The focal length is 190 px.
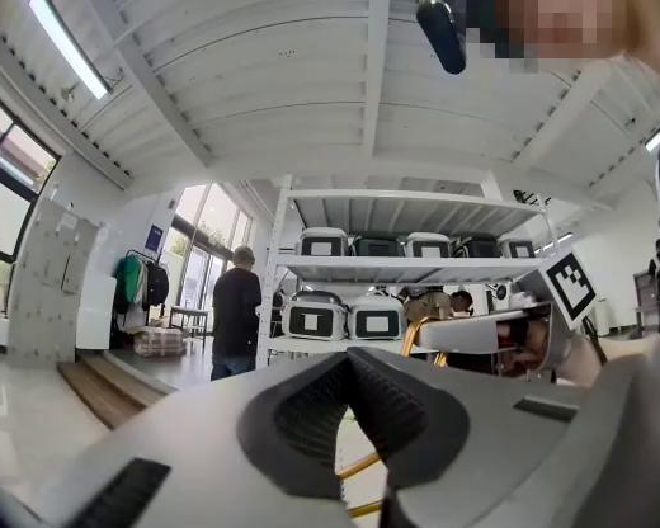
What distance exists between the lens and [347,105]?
4.456 feet

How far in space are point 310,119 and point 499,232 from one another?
2.028 meters

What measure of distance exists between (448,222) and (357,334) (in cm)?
108.2

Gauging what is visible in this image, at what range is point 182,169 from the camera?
1894 mm

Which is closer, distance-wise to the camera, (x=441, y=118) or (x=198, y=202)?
(x=441, y=118)

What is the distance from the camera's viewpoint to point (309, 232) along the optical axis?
3.650ft

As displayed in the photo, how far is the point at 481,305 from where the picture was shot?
10.298 ft

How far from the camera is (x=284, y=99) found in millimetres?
1306

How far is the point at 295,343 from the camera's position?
844 mm

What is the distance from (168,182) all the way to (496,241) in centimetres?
343.7

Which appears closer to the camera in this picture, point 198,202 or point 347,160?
point 347,160

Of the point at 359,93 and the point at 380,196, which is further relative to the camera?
the point at 359,93

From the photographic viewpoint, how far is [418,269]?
99.2 centimetres

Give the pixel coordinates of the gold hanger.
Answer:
(359, 463)

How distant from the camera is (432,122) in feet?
4.613

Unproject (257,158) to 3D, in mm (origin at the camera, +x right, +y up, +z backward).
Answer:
(-810, 1159, -1873)

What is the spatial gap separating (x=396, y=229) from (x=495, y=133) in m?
1.563

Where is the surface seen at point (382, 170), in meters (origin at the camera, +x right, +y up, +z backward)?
(0.529, 0.946, -1.775)
